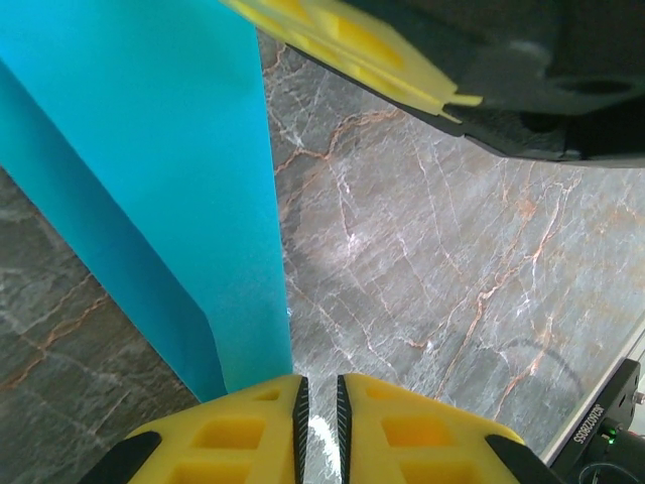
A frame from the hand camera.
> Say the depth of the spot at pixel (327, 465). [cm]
11.9 centimeters
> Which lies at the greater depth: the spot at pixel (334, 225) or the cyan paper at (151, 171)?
the spot at pixel (334, 225)
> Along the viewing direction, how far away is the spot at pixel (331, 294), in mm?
107 millimeters
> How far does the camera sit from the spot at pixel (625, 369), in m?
0.337 meters
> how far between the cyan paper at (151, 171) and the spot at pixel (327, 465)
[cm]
9.9 centimeters
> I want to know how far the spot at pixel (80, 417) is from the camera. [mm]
72 millimeters
